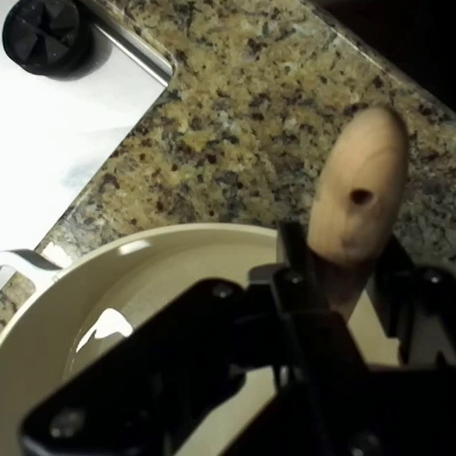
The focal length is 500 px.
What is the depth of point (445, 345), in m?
0.104
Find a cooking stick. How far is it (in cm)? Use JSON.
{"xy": [355, 219], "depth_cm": 13.6}
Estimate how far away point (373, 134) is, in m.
0.129
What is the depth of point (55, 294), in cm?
24.5
